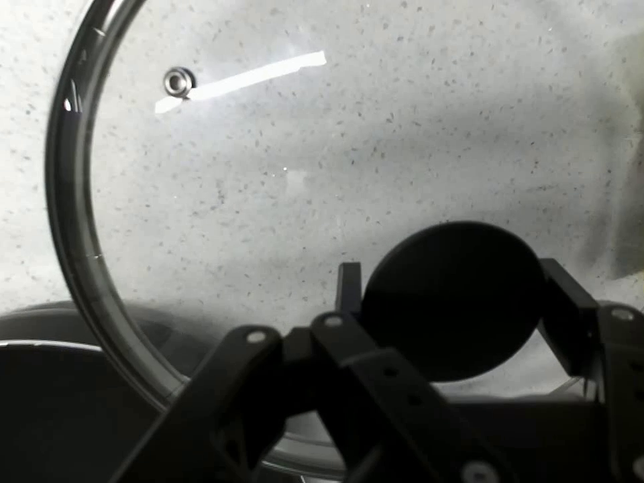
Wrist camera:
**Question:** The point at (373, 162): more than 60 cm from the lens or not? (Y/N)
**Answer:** N

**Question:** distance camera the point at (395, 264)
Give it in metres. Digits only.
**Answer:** 0.148

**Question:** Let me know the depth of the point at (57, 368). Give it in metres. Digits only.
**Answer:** 0.295

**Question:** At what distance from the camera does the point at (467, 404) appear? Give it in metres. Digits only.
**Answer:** 0.092

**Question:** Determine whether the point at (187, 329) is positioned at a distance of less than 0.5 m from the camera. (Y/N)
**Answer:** Y

